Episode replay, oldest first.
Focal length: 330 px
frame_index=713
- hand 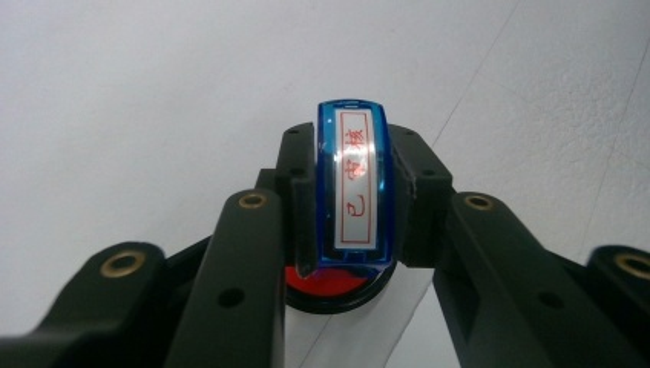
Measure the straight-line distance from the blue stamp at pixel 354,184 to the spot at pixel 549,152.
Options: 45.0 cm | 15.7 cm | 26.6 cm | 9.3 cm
15.7 cm
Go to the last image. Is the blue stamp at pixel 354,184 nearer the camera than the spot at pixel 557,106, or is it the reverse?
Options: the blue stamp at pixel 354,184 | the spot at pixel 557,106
the blue stamp at pixel 354,184
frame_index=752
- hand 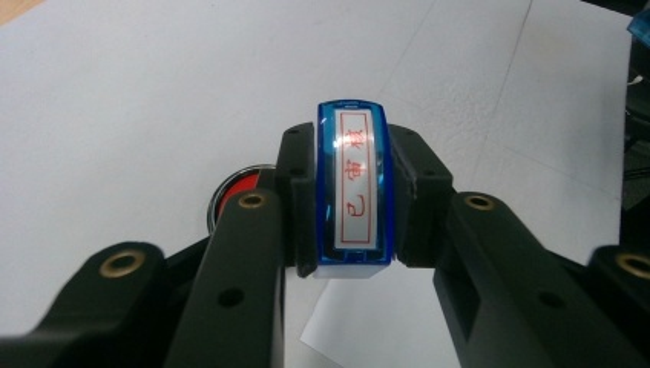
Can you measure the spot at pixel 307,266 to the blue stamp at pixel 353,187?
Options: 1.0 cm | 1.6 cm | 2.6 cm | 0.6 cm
2.6 cm
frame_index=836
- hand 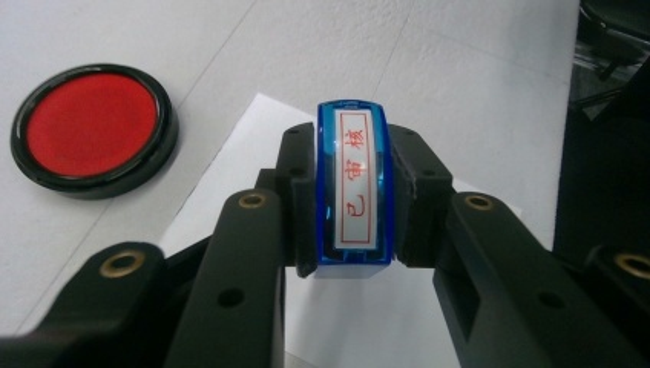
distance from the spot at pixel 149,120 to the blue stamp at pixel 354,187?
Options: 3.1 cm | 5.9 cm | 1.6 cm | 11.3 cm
11.3 cm
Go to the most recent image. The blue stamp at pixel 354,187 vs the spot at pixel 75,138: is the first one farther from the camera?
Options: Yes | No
No
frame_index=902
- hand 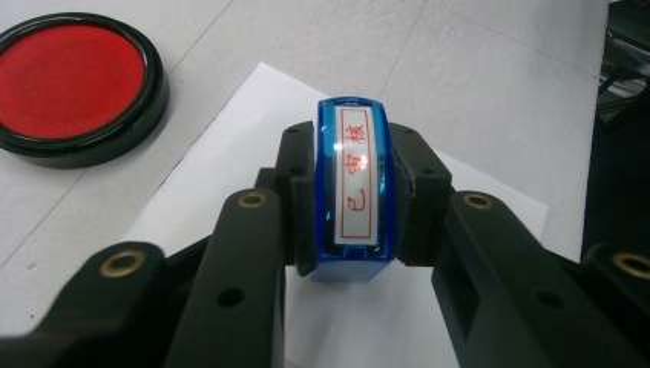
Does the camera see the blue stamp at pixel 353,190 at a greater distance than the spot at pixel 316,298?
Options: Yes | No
No
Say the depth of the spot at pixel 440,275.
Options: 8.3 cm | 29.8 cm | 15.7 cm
8.3 cm
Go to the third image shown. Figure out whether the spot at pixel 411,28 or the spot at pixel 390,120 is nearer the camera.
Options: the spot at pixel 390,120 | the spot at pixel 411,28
the spot at pixel 390,120
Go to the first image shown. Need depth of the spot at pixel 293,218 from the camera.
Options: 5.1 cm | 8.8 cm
8.8 cm
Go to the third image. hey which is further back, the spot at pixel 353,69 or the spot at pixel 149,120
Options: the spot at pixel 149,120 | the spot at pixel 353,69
the spot at pixel 353,69
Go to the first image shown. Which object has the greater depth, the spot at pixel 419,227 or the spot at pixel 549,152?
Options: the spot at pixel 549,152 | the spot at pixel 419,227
the spot at pixel 549,152
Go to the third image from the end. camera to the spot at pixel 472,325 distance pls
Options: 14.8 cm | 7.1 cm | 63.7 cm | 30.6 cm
7.1 cm
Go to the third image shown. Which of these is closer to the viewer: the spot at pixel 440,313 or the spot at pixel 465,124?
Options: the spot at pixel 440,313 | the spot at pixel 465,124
the spot at pixel 440,313
